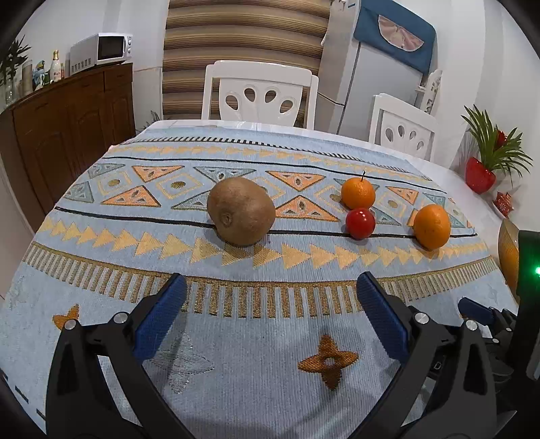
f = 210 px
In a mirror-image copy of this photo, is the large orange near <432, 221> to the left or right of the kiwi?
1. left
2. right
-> 1
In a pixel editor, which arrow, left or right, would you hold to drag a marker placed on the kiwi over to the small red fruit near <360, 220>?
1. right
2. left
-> 1
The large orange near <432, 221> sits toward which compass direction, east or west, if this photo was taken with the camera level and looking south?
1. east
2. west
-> 2
